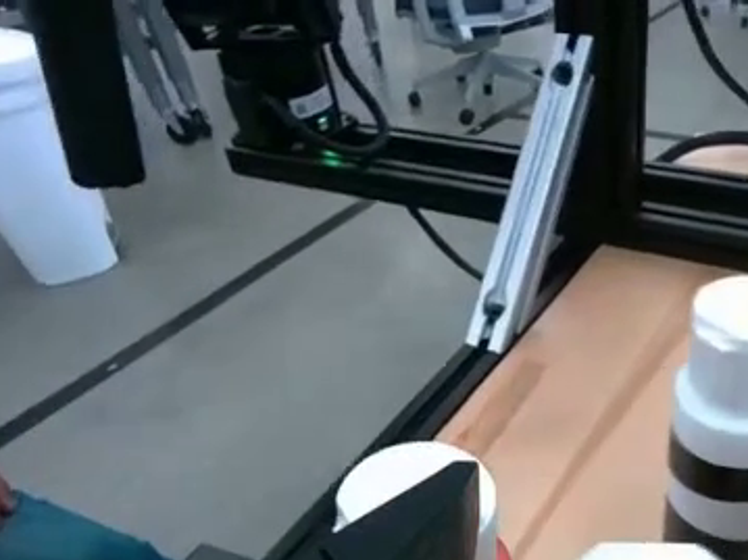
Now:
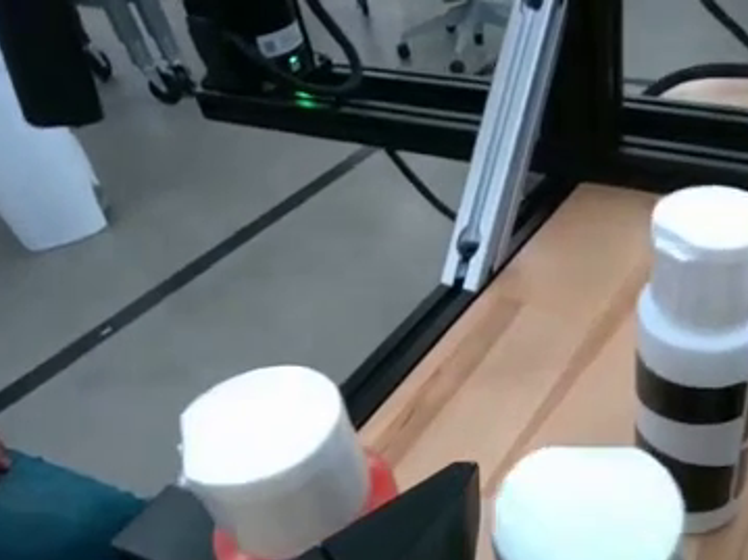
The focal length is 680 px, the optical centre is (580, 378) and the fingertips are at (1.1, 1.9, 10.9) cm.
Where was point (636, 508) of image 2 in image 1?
out of view
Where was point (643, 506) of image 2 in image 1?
out of view
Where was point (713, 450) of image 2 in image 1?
[744, 526]
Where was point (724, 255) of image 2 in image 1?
out of view
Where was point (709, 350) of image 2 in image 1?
[744, 433]
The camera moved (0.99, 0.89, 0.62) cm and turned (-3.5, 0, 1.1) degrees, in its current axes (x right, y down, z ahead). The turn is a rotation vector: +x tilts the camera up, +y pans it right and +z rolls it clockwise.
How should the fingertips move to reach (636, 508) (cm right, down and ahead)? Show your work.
In image 1: out of view, so can't triangulate
Estimated depth ~ 9.2 cm
Right of the camera = (x - centre x) * depth / focal length = (636 - 580) * 9.2 / 680 = 0.8 cm
Down from the camera = (y - centre y) * depth / focal length = (508 - 378) * 9.2 / 680 = 1.8 cm
From the fingertips = (right, down, depth) - fingertips = (0.8, 1.8, 9.2) - (1.1, 1.9, 10.9) = (-0.3, -0.1, -1.7) cm
If I closed now, would that point be between the fingertips? yes
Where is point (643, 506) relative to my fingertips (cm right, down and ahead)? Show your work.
In image 1: out of view, so can't triangulate
Estimated depth ~ 9.2 cm
Right of the camera = (x - centre x) * depth / focal length = (643 - 580) * 9.2 / 680 = 0.9 cm
Down from the camera = (y - centre y) * depth / focal length = (506 - 378) * 9.2 / 680 = 1.7 cm
From the fingertips = (right, down, depth) - fingertips = (0.9, 1.7, 9.2) - (1.1, 1.9, 10.9) = (-0.2, -0.2, -1.7) cm
If I closed now, would that point be between the fingertips? yes
